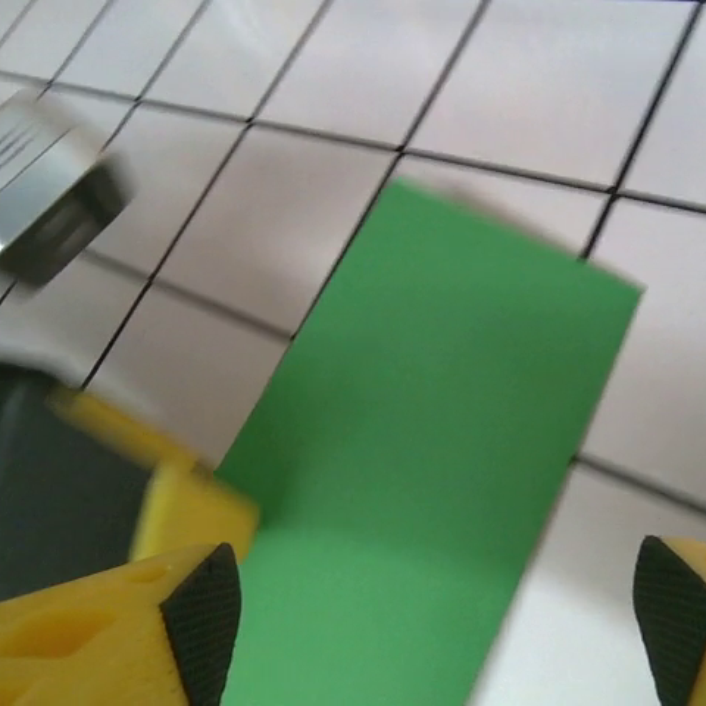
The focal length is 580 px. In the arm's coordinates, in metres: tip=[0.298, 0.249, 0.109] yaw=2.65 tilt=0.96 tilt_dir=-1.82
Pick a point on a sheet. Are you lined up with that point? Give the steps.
Sheet: at (425, 427)
Where the gripper would land, going straight down: (540, 604)
Gap right in the picture ≈ -0.036 m
Gap up in the picture ≈ 0.060 m
Picture right, in the arm's axes = (cos(yaw), sin(yaw)) = (cos(2.65), sin(2.65)) = (-0.882, 0.472)
Picture up, in the arm's axes = (-sin(yaw), cos(yaw)) = (-0.472, -0.882)
Move = gap right * picture right + gap up * picture up = -0.036 * (-0.882, 0.472) + 0.060 * (-0.472, -0.882) = (0.003, -0.070) m
New position = tip + move = (0.298, 0.249) + (0.003, -0.070) = (0.301, 0.179) m
Length of the move = sqrt(0.003^2 + (-0.070)^2) = 0.070 m
Lined up (within 0.02 m)? 0.070 >= 0.02, so no
